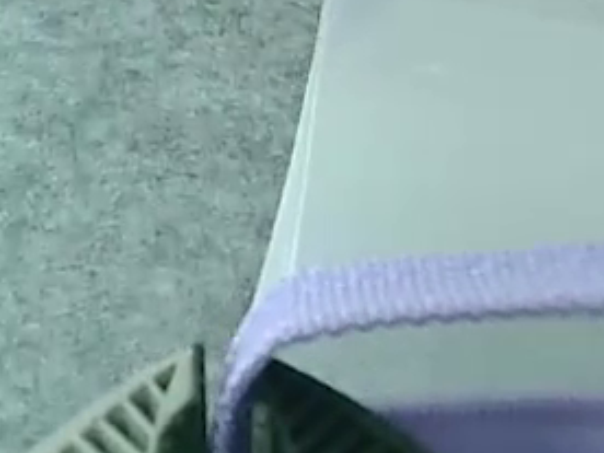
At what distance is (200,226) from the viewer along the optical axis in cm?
22.3

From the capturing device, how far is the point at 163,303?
0.215 meters

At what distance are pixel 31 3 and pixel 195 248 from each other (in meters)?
0.071

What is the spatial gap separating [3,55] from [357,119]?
0.083m

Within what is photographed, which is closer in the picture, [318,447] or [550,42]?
[318,447]

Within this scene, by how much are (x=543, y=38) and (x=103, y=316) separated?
12.7 centimetres

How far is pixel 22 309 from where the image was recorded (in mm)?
209

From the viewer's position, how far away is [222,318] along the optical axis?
215 millimetres

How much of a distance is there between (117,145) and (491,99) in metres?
0.087

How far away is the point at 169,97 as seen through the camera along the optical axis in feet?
0.761

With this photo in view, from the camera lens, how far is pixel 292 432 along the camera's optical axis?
0.376 feet

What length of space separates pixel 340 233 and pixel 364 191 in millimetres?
12

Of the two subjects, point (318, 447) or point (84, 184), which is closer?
point (318, 447)

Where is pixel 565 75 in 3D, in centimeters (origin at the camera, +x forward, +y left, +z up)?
(24.1, -6.3, 3.6)

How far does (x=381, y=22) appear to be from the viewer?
0.798 ft

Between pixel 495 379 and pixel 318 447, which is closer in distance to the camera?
pixel 318 447

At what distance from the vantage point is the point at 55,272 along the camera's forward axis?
0.213 meters

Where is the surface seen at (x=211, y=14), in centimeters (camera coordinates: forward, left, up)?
(24.1, 2.2, 5.2)

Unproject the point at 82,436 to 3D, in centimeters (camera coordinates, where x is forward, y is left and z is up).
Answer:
(11.4, 2.5, -2.4)

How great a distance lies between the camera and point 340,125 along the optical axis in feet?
0.743
